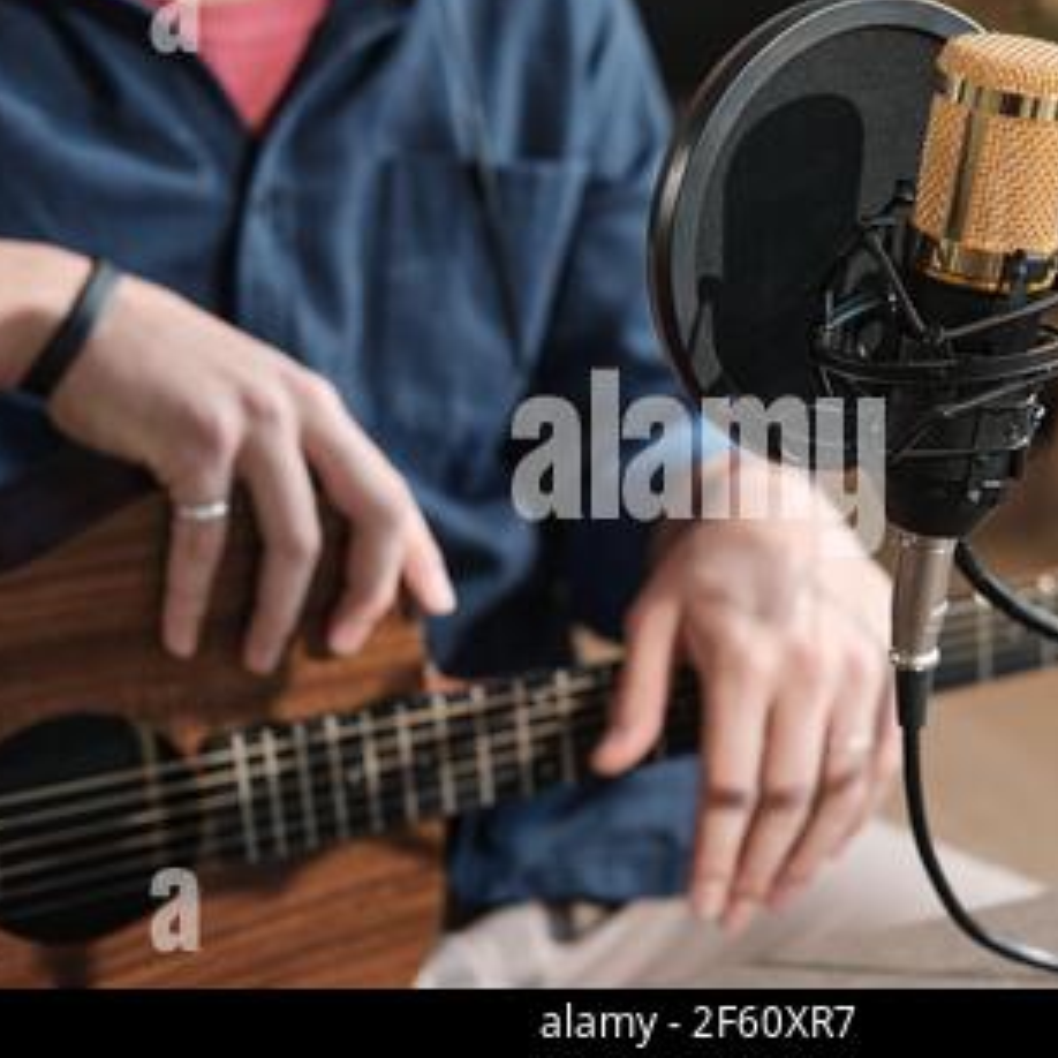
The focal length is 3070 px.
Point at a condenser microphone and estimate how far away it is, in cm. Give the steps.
Location: (962, 292)
Endpoints: (907, 707), (1018, 36)
Size in pixels = sqrt((1018 - 907)**2 + (707 - 36)**2) = 680 px
True size ~ 18.9 cm
Depth = focal length * true size / size in pixels = 3070 * 18.9 / 680 = 85.3 cm
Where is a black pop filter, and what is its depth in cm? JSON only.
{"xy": [786, 184], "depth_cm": 88.9}
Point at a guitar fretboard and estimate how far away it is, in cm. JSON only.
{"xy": [554, 731], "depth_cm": 129.5}
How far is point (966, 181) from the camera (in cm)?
84.4
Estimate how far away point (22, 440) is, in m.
1.26
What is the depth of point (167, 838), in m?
1.23
